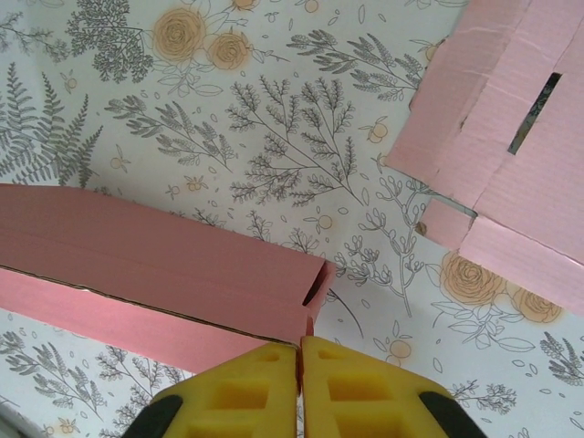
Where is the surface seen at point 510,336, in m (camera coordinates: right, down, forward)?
(0.132, 0.072, 0.216)

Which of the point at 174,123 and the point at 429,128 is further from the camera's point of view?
the point at 174,123

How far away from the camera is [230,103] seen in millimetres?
250

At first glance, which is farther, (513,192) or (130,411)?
(130,411)

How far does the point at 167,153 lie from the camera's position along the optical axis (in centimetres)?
25.5

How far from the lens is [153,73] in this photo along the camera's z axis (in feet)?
0.85

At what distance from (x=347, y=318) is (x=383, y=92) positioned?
0.15 metres

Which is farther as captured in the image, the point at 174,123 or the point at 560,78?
the point at 174,123

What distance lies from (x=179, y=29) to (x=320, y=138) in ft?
0.44

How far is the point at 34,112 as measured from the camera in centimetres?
27.4

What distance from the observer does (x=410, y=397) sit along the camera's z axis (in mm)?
61

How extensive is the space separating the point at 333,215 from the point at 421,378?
0.559 feet

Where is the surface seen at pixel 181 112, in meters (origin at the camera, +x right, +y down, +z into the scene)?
(-0.082, -0.076, 0.255)

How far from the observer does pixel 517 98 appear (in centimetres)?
20.6

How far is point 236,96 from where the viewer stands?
24.9 cm

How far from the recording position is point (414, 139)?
0.739ft

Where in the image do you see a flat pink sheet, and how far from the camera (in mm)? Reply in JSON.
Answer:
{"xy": [512, 137], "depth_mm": 209}

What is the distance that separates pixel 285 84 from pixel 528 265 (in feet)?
0.63
